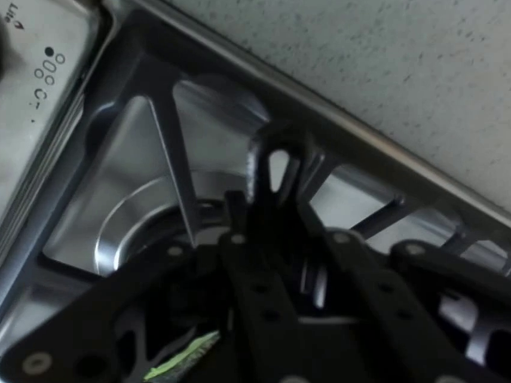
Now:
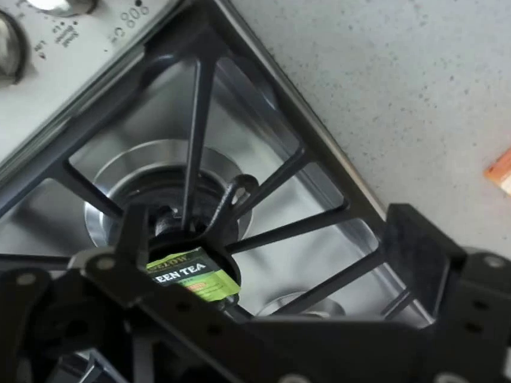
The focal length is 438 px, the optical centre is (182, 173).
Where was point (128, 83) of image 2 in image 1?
[75, 150]
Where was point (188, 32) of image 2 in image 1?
[123, 67]
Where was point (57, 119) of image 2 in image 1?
[13, 213]
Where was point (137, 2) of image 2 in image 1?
[48, 51]
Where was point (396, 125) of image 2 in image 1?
[436, 77]
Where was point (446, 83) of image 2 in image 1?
[490, 5]
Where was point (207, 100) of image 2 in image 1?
[179, 139]
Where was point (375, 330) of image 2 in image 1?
on the gripper
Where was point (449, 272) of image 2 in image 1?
on the gripper
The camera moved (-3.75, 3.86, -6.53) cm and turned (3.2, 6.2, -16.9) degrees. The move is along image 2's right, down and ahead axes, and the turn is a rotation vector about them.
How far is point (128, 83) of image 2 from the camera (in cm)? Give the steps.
In image 1: (75, 150)
Lens distortion: small
With the camera's turn undone = (75, 150) rotated by (-3.2, -6.2, 16.9) degrees = (33, 136)
Parallax in x = 33 - 128 = -95 px
Pixels from centre = 33 - 182 = -149 px
Depth = (focal length * move right - pixels from centre * move ahead) / parallax = (438 * (-3.75) - (-149) * (-6.53)) / (-95) = (-1642.5 - 972.97) / (-95) = -2615.47 / (-95) = 27.5 cm
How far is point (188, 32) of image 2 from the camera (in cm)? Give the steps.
In image 1: (123, 67)
Lens distortion: small
With the camera's turn undone = (123, 67) rotated by (-3.2, -6.2, 16.9) degrees = (106, 71)
Parallax in x = 106 - 188 = -82 px
Pixels from centre = 106 - 182 = -76 px
Depth = (focal length * move right - pixels from centre * move ahead) / parallax = (438 * (-3.75) - (-76) * (-6.53)) / (-82) = (-1642.5 - 496.28) / (-82) = -2138.78 / (-82) = 26.1 cm
